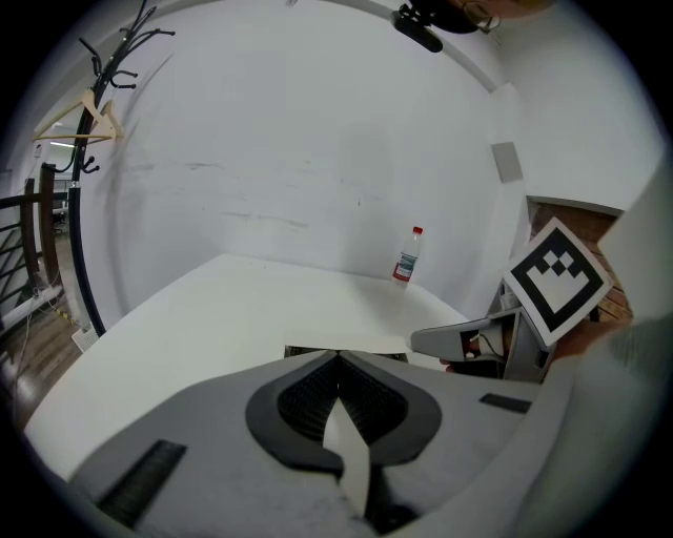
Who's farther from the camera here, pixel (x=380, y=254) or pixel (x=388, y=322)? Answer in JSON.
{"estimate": "pixel (x=380, y=254)"}
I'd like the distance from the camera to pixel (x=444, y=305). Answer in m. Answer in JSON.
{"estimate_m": 0.511}
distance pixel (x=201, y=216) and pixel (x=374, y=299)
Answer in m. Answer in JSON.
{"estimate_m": 0.635}
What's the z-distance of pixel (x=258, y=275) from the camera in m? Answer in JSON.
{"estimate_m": 0.401}
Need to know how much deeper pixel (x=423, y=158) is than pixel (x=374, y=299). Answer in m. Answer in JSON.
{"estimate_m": 0.089}
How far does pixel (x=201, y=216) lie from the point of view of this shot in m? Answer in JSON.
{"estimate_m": 0.436}
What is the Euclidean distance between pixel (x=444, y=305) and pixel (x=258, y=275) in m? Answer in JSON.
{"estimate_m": 0.627}
